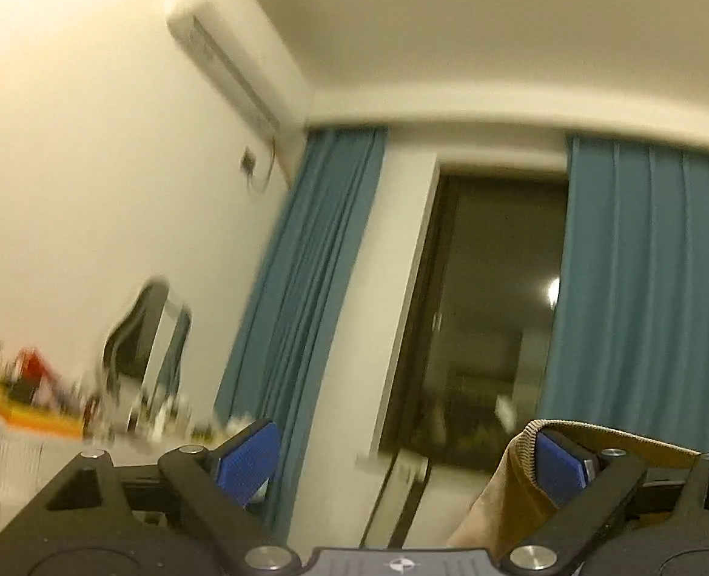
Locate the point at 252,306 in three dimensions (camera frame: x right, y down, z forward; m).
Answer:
(-0.476, 0.082, 2.075)

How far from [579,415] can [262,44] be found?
74.79 inches

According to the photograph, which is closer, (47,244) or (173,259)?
(47,244)

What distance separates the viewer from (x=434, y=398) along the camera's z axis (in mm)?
1890

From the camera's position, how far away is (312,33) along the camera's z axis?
1827mm

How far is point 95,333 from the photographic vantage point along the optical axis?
52.69 inches

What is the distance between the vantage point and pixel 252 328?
203.4cm

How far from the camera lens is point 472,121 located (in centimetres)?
191.5

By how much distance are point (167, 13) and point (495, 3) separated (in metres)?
1.230

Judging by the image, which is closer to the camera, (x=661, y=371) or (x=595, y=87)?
(x=661, y=371)

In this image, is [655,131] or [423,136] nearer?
[655,131]

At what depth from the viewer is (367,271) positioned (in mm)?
2059

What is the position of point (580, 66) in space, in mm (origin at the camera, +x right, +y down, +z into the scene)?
(932, -970, 1591)

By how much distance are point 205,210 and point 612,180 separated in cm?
171.6

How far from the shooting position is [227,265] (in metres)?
1.941

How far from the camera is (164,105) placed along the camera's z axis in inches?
57.86

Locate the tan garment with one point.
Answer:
(671, 462)

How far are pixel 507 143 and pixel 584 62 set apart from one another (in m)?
0.568
